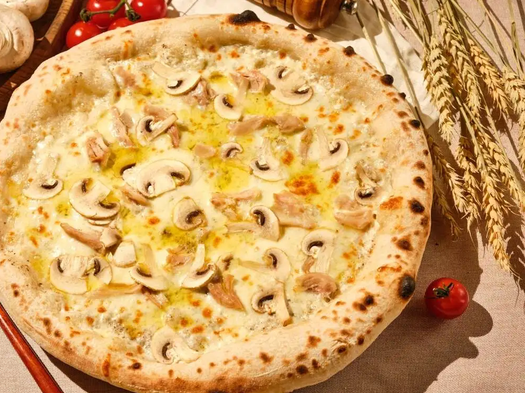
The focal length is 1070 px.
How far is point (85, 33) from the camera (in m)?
0.81
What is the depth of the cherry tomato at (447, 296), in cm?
71.2
